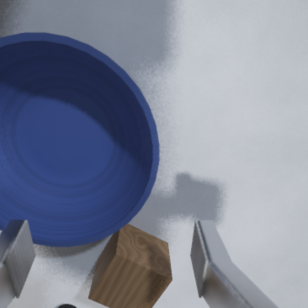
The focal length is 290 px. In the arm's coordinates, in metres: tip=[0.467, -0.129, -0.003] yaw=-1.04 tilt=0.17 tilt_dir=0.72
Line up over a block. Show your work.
Block: pixel (131, 272)
Going straight down, the gripper lands at: (117, 210)
Gap right in the image ≈ 0.007 m
Gap up in the image ≈ -0.031 m
Image right, in the arm's axes = (cos(yaw), sin(yaw)) = (cos(-1.04), sin(-1.04)) = (0.506, -0.862)
Image up, in the arm's axes = (-sin(yaw), cos(yaw)) = (0.862, 0.506)
Move = gap right × image right + gap up × image up = 0.007 × (0.506, -0.862) + (-0.031) × (0.862, 0.506) = (-0.023, -0.022) m
Target = tip + move = (0.467, -0.129) + (-0.023, -0.022) = (0.444, -0.151) m
Distance to move = √((-0.023)² + (-0.022)²) = 0.032 m
Lined up before moving (within 0.02 m)? 0.032 ≥ 0.02, so no
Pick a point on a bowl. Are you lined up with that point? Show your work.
Bowl: pixel (48, 138)
Going straight down, the gripper lands at: (117, 210)
Gap right in the image ≈ -0.039 m
Gap up in the image ≈ 0.032 m
Image right, in the arm's axes = (cos(yaw), sin(yaw)) = (cos(-1.04), sin(-1.04)) = (0.506, -0.862)
Image up, in the arm's axes = (-sin(yaw), cos(yaw)) = (0.862, 0.506)
Move = gap right × image right + gap up × image up = -0.039 × (0.506, -0.862) + 0.032 × (0.862, 0.506) = (0.008, 0.050) m
Target = tip + move = (0.467, -0.129) + (0.008, 0.050) = (0.475, -0.079) m
Distance to move = √(0.008² + 0.050²) = 0.051 m
Lined up (within 0.02 m)? 0.051 ≥ 0.02, so no
